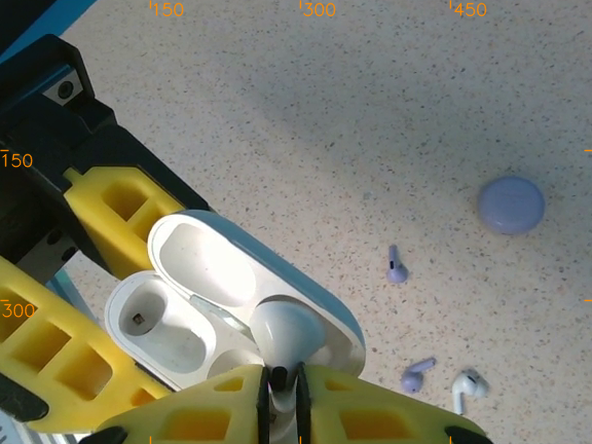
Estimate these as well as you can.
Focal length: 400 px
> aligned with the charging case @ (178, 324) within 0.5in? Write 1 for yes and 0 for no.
0
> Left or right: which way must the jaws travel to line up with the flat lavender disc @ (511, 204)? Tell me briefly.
Right, that's it.
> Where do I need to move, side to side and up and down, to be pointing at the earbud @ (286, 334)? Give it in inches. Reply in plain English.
Needs 0.0in to the right and 0.4in up to point at the earbud @ (286, 334).
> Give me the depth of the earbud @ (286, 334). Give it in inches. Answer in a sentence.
The earbud @ (286, 334) sits about 3.7in away.
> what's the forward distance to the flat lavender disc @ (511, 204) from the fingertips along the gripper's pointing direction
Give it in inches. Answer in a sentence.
That'd be 9.2in.
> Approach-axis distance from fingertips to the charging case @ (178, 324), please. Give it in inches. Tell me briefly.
Something like 0.7in.
